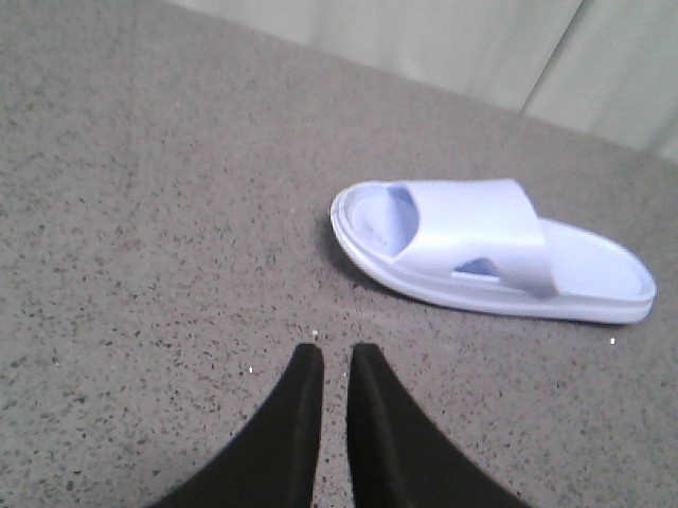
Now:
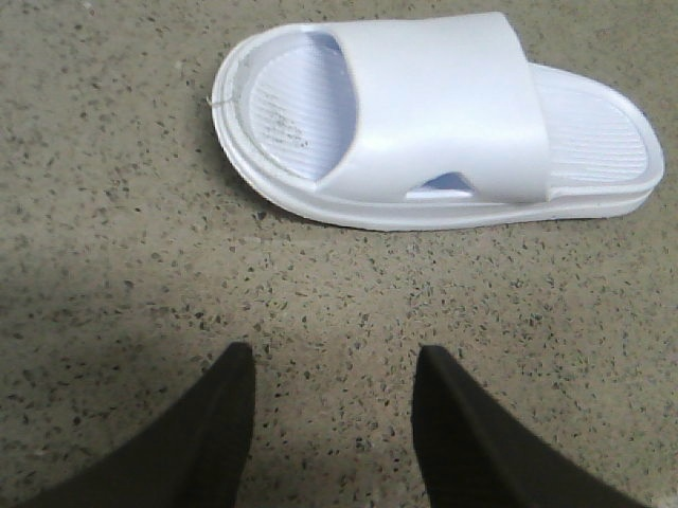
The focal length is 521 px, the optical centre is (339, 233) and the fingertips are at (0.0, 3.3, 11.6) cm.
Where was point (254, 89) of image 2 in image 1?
[355, 209]
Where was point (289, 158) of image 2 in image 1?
[375, 246]
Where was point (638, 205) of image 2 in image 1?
[641, 317]
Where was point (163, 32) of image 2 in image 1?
[298, 187]
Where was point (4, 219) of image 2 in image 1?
[209, 264]
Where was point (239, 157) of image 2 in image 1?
[345, 238]
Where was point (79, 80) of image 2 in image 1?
[252, 205]
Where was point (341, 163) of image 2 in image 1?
[408, 245]
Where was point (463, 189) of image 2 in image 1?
[492, 276]
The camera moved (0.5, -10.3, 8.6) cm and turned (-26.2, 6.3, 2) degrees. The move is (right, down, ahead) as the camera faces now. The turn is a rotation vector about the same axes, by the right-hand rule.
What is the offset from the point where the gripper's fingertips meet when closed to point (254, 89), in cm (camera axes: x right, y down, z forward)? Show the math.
In image 1: (355, 209)
Lens distortion: small
Without the rotation = (355, 209) rotated by (26.2, -6.3, -2) degrees = (289, -54)
Disparity in y = -54 - 89 = -143 px
Pixels from centre = -54 - 233 = -287 px
Depth = (focal length * move down - pixels from centre * move ahead) / disparity = (521 * (-10.3) - (-287) * 8.6) / (-143) = (-5366.3 - (-2468.2)) / (-143) = -2898.1 / (-143) = 20.3 cm
Right of the camera = (x - centre x) * depth / focal length = (254 - 339) * 20.3 / 521 = -3.3 cm
Down from the camera = (y - centre y) * depth / focal length = (89 - 233) * 20.3 / 521 = -5.6 cm
Offset = (right, down, depth) - fingertips = (-3.3, -5.6, 20.3) - (0.0, 3.3, 11.6) = (-3.3, -8.9, 8.7) cm
Between the fingers? no
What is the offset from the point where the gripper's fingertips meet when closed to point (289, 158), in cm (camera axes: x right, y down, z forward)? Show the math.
In image 1: (375, 246)
Lens distortion: small
Without the rotation = (375, 246) rotated by (26.2, -6.3, -2) degrees = (313, -8)
Disparity in y = -8 - 158 = -166 px
Pixels from centre = -8 - 233 = -241 px
Depth = (focal length * move down - pixels from centre * move ahead) / disparity = (521 * (-10.3) - (-241) * 8.6) / (-166) = (-5366.3 - (-2072.6)) / (-166) = -3293.7 / (-166) = 19.8 cm
Right of the camera = (x - centre x) * depth / focal length = (289 - 339) * 19.8 / 521 = -1.9 cm
Down from the camera = (y - centre y) * depth / focal length = (158 - 233) * 19.8 / 521 = -2.9 cm
Offset = (right, down, depth) - fingertips = (-1.9, -2.9, 19.8) - (0.0, 3.3, 11.6) = (-1.9, -6.2, 8.2) cm
Between the fingers? no
